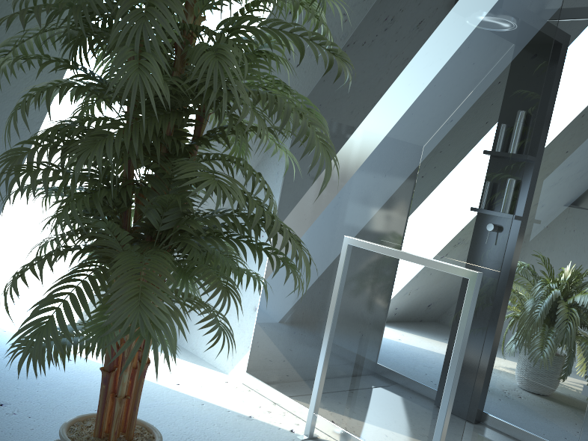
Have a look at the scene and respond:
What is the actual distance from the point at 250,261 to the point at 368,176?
0.84 meters

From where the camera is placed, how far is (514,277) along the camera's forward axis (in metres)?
3.36

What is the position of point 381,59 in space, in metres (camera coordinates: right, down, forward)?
(0.36, -0.68, 2.82)

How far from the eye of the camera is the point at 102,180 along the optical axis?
66.8 inches

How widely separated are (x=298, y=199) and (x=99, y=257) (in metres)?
1.49

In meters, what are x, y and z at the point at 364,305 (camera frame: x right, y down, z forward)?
(0.29, 0.35, 2.75)

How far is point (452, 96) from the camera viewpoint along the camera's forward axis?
8.31 feet

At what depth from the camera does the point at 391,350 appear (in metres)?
2.62

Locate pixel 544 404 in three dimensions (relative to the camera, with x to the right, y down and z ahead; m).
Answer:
(1.20, 0.88, 3.18)

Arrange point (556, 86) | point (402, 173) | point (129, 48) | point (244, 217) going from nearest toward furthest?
point (129, 48)
point (244, 217)
point (402, 173)
point (556, 86)

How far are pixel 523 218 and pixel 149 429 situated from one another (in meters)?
2.17

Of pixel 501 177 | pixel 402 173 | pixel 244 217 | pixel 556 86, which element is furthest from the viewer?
pixel 556 86

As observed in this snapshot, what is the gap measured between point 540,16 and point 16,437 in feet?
7.55

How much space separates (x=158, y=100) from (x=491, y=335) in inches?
91.7

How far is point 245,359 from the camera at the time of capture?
3.27m

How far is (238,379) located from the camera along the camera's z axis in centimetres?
330

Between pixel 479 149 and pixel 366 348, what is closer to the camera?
pixel 479 149

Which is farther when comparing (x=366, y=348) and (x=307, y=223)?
(x=307, y=223)

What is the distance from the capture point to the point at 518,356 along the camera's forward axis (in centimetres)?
330

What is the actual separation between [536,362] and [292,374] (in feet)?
3.94

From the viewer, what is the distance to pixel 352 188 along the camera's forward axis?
2.86 m

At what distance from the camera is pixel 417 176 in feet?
8.59

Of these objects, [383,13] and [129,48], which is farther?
[383,13]
